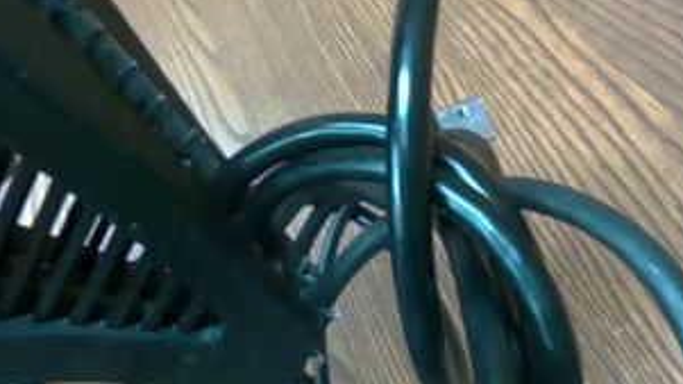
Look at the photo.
Query: Work out how far the point at (x=473, y=87) is from the point at (x=221, y=3).
[1] 25.5 centimetres [2] 42.4 centimetres [3] 70.6 centimetres [4] 117.6 centimetres
Result: [1] 25.5 centimetres
Query: Find the distance between the point at (x=473, y=87) and the camera.
[1] 75.2 centimetres [2] 16.3 centimetres [3] 35.0 centimetres [4] 161.2 centimetres
Result: [3] 35.0 centimetres
Query: How far from the camera would you say the point at (x=200, y=1) is?
[1] 25.5 centimetres [2] 55.7 centimetres
Result: [2] 55.7 centimetres
Query: Please report the distance between the lens and the point at (x=418, y=269).
[1] 9.1 centimetres [2] 4.8 centimetres [3] 17.0 centimetres
Result: [1] 9.1 centimetres
